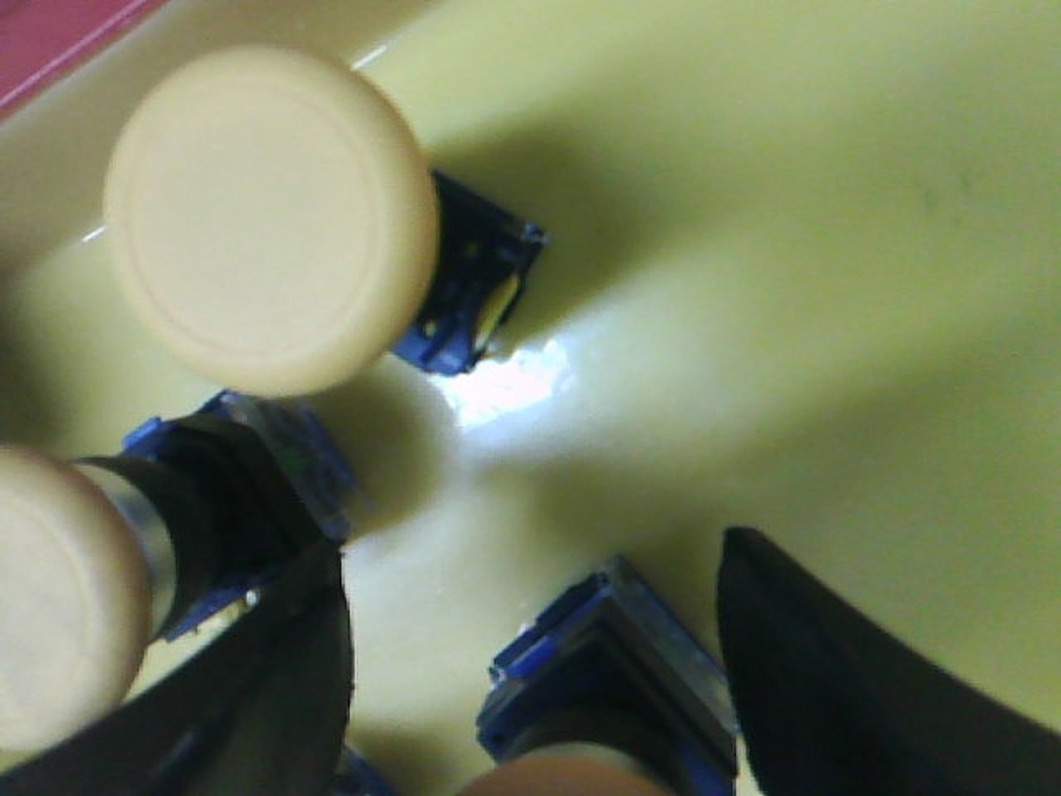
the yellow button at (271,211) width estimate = 40 mm
